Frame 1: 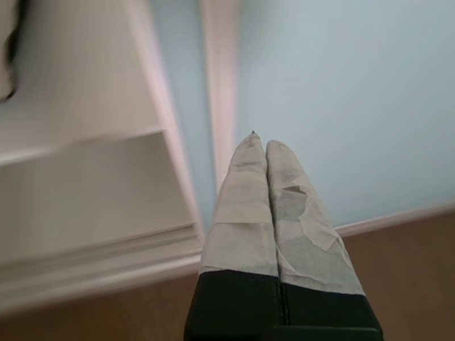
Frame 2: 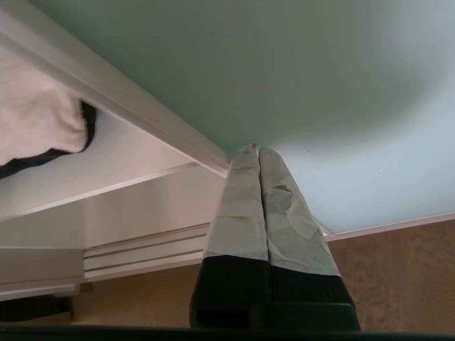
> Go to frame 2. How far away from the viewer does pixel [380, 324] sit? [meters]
0.753
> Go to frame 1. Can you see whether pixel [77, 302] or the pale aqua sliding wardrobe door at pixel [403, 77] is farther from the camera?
pixel [77, 302]
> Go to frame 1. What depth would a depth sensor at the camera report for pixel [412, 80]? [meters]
0.413
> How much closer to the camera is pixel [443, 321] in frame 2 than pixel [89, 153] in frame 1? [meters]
0.317
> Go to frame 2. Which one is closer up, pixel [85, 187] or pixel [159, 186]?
pixel [85, 187]
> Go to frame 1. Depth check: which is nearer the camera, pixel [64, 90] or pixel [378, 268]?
pixel [64, 90]
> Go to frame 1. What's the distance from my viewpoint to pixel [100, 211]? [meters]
0.957
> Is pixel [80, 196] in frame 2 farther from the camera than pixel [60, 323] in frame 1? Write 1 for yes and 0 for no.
0
